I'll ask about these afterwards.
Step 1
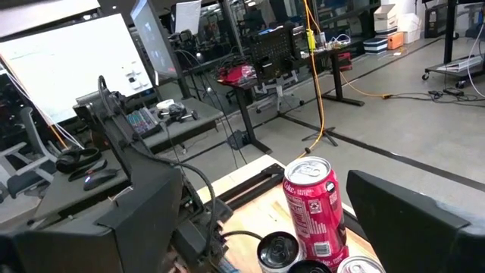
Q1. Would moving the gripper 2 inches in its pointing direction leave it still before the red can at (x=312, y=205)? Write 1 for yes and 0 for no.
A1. 1

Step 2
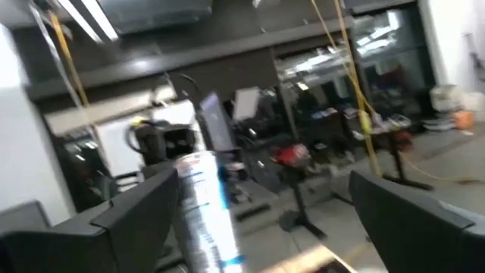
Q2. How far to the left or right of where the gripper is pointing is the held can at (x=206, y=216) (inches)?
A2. 2.0 inches to the left

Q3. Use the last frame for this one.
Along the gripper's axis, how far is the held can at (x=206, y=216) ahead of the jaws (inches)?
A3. 3.9 inches

